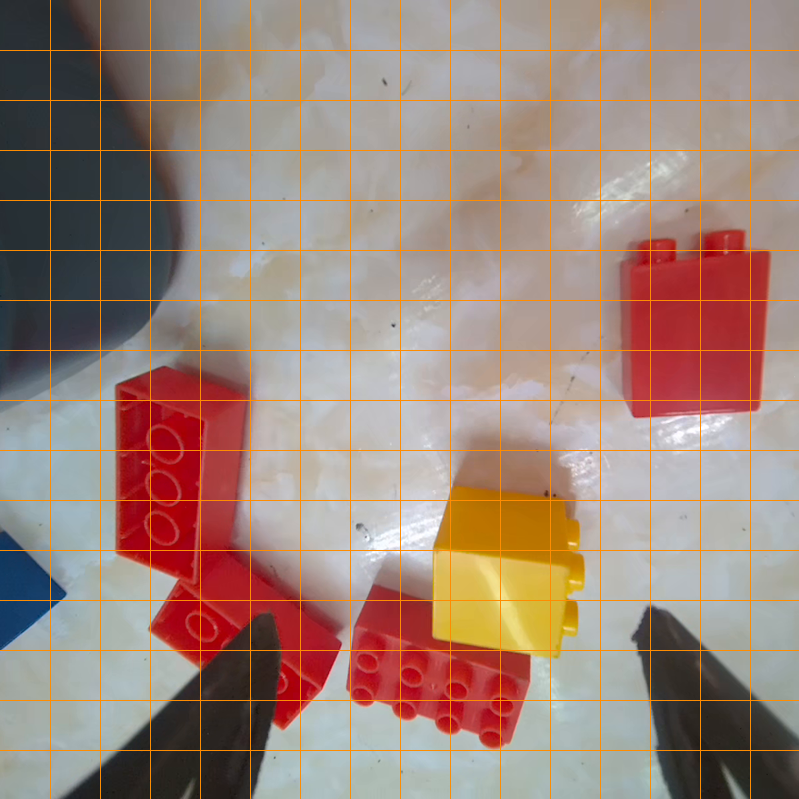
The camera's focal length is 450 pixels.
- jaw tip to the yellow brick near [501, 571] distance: 3.3cm.
